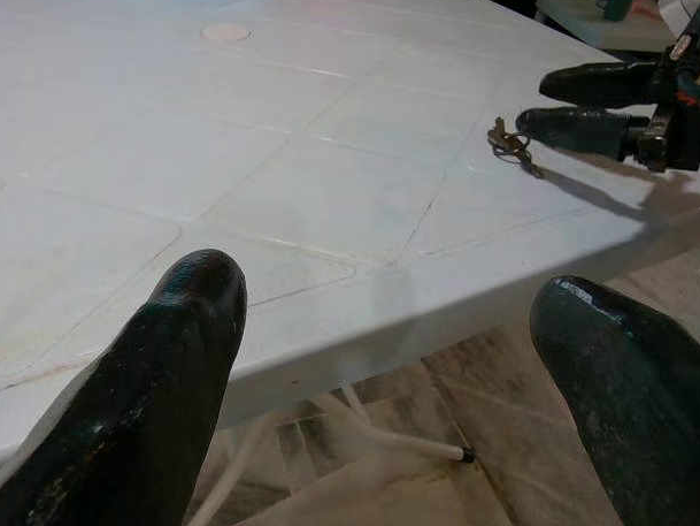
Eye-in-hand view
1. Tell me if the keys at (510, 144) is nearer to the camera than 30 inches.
Yep.
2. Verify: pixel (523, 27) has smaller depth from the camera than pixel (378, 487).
Yep.
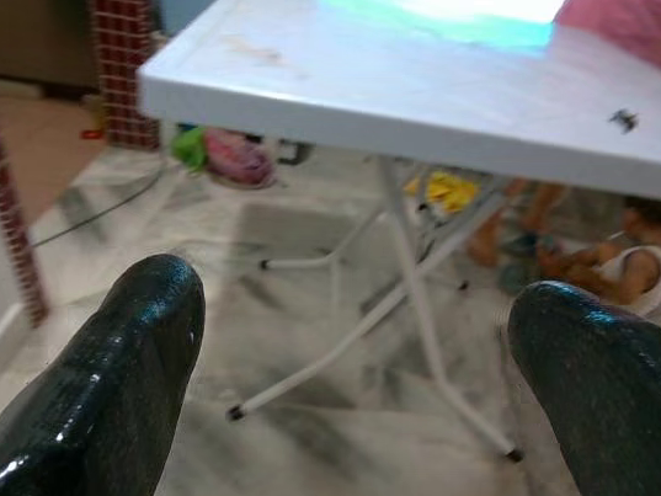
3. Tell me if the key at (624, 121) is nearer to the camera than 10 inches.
Nope.
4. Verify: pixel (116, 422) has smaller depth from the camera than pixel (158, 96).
Yep.
